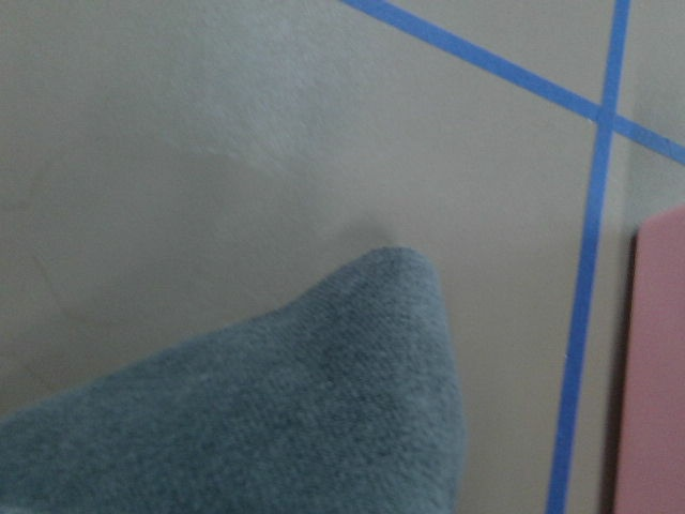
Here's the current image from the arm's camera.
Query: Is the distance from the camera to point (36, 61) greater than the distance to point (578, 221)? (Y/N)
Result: N
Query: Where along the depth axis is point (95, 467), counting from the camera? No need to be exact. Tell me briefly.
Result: Somewhere near 132 millimeters.
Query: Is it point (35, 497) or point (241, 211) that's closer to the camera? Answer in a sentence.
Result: Point (35, 497) is nearer.
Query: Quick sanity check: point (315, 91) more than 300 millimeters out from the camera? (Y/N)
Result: N
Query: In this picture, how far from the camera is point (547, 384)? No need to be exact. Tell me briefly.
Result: Approximately 215 millimeters.
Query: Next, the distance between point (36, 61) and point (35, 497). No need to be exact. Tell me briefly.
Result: 146 millimeters
